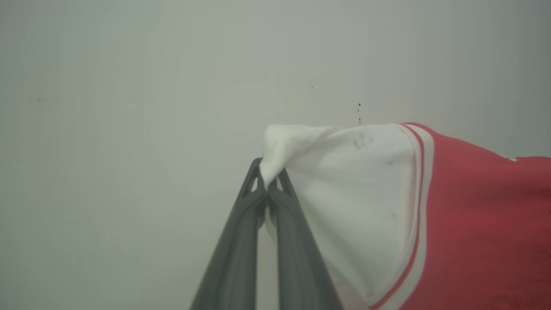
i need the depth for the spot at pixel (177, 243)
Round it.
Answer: 27 centimeters
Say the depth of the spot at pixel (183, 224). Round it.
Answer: 27 centimeters
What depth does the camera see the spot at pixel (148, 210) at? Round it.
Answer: 26 centimeters
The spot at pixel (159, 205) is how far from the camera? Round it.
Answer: 26 centimeters
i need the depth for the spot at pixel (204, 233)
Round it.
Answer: 28 centimeters
